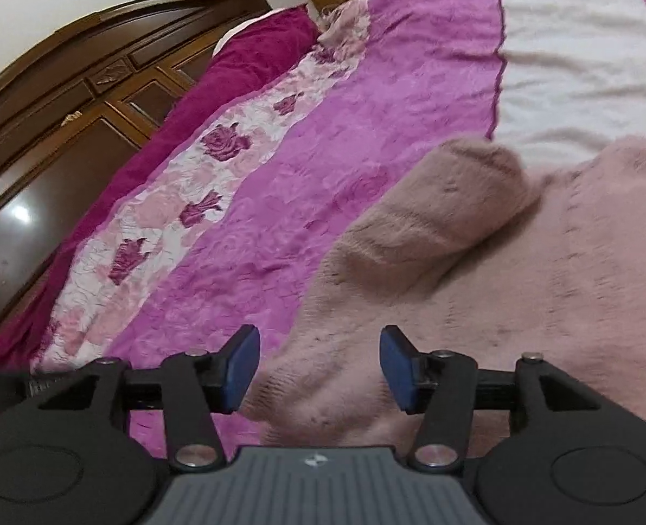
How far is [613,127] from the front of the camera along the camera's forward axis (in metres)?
0.287

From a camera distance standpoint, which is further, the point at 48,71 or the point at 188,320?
the point at 48,71

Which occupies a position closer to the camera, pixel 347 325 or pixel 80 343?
pixel 347 325

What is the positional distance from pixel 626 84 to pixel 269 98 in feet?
2.839

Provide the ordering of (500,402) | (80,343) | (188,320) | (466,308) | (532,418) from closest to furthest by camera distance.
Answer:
(532,418) → (500,402) → (466,308) → (188,320) → (80,343)

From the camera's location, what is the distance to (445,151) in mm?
219

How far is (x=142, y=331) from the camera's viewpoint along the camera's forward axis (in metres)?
0.460

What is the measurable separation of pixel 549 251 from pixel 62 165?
116.6 cm

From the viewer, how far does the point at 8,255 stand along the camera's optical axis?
787 mm

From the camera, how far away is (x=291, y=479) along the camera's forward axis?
5.3cm

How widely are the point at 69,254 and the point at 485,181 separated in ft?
2.394

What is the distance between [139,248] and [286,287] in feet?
1.277

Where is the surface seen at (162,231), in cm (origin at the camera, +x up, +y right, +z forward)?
(5.2, -28.1, 67.1)

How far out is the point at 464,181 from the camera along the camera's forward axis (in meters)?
0.208

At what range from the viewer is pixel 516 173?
20.3 cm

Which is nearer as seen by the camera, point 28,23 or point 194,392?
point 194,392

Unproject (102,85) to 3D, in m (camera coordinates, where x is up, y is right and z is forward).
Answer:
(0.585, -0.743, 1.127)

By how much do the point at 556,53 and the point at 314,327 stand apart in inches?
19.97

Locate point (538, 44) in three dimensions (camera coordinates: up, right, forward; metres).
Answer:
(0.324, 0.328, 0.485)

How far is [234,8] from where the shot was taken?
1.614 m

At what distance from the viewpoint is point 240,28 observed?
121.3cm

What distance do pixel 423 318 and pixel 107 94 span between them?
1325 millimetres

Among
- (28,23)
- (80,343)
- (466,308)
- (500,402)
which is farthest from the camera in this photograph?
(28,23)
